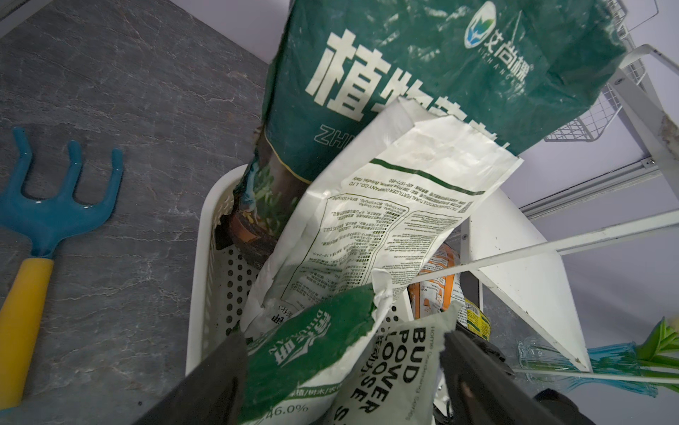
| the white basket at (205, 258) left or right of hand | left |
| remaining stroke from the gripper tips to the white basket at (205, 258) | 102 mm |
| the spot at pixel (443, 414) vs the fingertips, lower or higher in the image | lower |
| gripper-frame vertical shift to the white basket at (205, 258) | down by 39 mm |
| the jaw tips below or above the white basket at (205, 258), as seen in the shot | below |
